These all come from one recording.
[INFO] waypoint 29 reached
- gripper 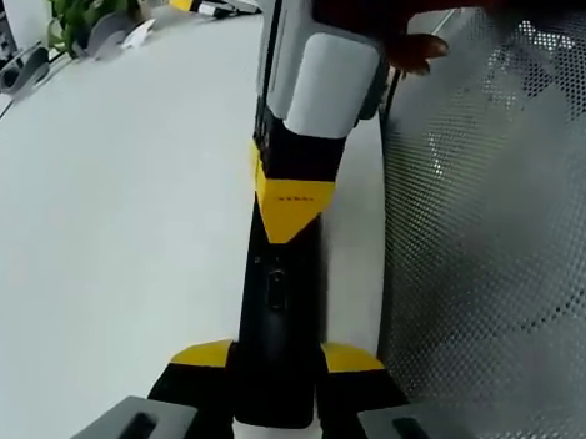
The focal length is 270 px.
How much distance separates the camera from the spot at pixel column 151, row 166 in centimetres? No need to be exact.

18 cm

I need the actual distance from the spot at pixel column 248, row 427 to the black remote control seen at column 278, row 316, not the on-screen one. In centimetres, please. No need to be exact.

6 cm

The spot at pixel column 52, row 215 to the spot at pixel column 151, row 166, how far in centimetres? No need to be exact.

10 cm

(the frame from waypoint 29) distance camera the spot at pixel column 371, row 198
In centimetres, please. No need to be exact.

18 cm

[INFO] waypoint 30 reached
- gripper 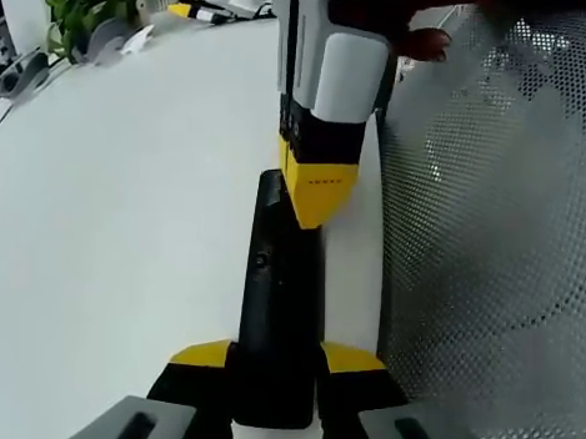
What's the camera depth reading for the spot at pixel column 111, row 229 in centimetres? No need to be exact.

15 cm

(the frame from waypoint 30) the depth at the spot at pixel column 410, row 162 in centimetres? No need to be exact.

18 cm

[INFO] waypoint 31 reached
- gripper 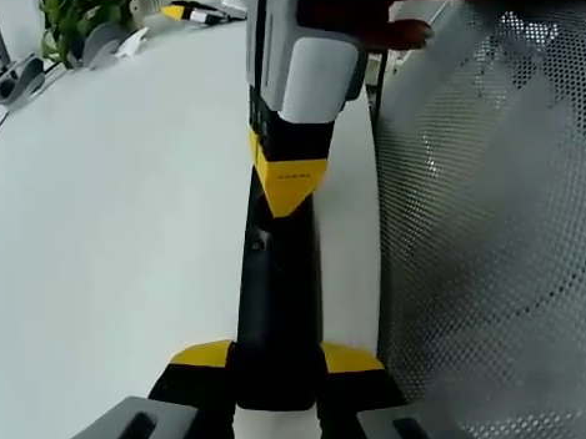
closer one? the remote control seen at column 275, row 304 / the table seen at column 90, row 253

the remote control

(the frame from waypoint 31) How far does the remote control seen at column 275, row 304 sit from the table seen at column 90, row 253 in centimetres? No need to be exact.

13 cm

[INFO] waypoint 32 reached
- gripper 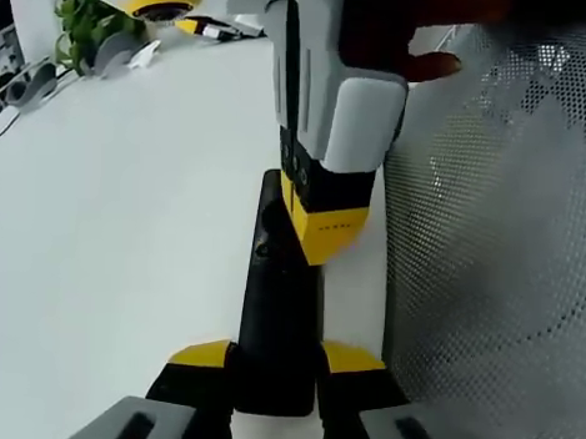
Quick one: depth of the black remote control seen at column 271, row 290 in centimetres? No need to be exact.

13 cm

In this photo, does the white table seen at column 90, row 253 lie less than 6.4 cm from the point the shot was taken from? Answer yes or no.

no

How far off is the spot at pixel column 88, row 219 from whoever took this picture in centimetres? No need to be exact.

16 cm

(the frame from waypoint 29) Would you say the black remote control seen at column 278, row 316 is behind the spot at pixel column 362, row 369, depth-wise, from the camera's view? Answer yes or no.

yes

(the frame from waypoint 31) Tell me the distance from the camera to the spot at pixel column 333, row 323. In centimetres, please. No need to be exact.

13 cm

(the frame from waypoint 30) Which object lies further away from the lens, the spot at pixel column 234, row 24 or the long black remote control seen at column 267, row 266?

the spot at pixel column 234, row 24

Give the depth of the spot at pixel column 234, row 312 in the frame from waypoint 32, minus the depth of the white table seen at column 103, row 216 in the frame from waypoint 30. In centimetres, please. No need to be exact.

-3 cm

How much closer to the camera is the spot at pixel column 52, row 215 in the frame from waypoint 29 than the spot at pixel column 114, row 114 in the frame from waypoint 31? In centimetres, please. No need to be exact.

8 cm

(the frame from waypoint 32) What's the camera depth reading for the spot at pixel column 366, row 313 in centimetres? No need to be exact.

14 cm

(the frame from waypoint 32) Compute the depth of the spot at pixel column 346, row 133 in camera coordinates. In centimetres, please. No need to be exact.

7 cm

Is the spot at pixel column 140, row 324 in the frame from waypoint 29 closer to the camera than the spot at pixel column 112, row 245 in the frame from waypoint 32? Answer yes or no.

yes

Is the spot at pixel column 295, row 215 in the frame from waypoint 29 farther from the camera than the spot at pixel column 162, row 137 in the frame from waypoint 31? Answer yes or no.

no

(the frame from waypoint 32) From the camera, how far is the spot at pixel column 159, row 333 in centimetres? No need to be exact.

12 cm

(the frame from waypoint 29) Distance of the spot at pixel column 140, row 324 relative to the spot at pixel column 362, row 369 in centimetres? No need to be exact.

11 cm

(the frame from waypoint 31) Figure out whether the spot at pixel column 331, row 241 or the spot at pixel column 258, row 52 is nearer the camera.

the spot at pixel column 258, row 52

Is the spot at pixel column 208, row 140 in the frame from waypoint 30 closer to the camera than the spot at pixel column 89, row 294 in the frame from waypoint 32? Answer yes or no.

no

